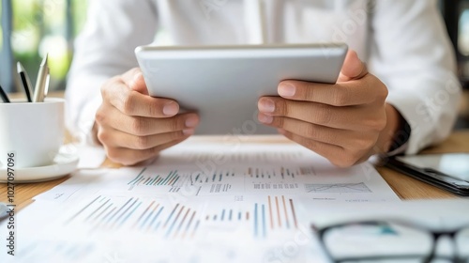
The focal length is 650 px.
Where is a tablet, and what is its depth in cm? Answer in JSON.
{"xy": [233, 79], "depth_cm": 73.9}
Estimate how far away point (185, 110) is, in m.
0.83
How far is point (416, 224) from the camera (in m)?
0.58
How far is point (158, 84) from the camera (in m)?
0.75
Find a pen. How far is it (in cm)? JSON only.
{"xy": [41, 82], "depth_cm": 80.1}
